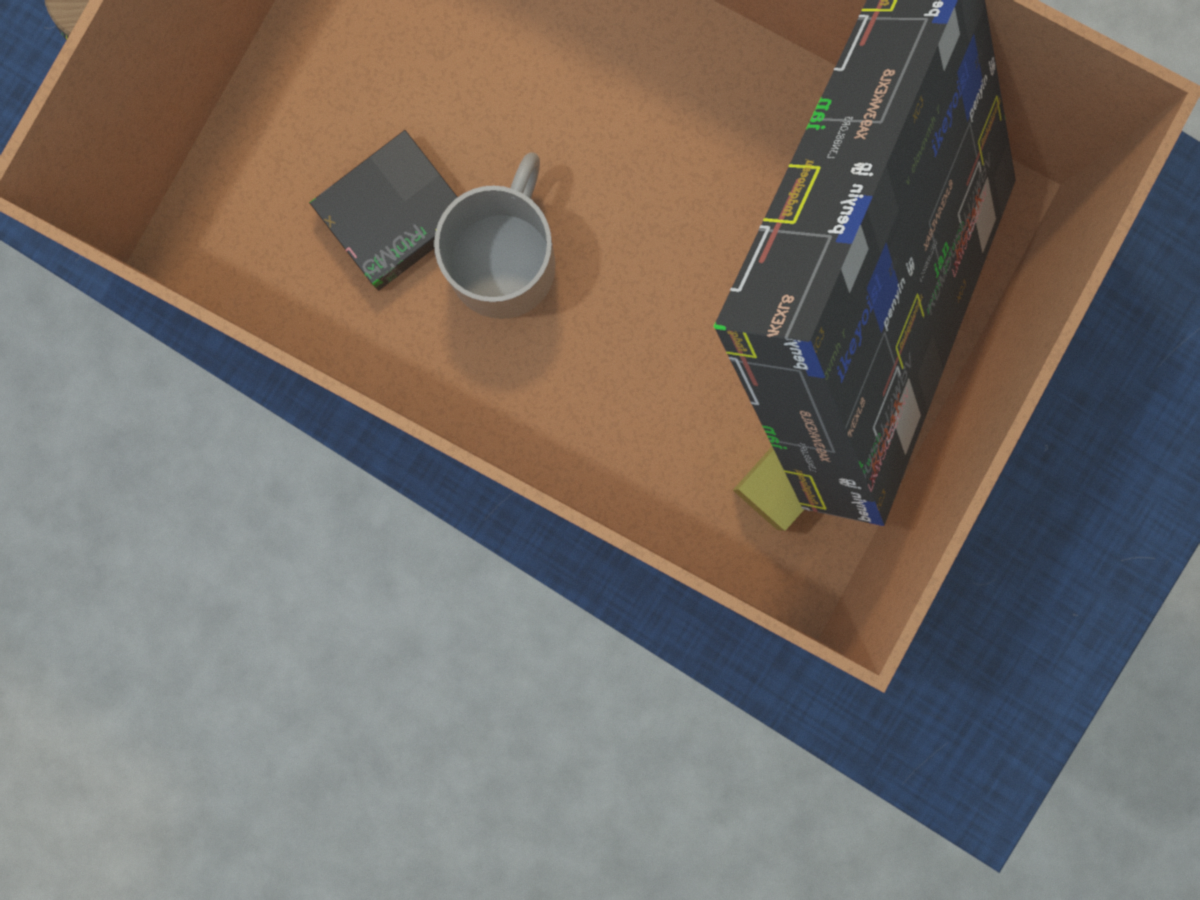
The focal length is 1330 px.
The true width of the box at <387, 209> is 88 mm.
The depth of the block at <770, 492> is 938 mm.
The 3D distance between the block at <770, 492> and the mug at <498, 246> comes to 272 mm.
